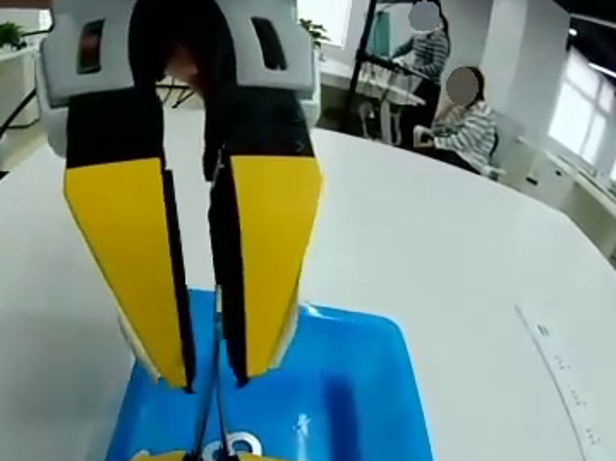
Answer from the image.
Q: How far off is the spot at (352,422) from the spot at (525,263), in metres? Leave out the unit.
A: 0.403
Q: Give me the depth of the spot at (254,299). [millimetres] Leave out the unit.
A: 71
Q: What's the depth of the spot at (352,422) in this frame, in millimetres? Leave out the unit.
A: 173
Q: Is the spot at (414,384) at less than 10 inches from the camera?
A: yep
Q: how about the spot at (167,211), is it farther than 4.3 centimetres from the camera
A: yep
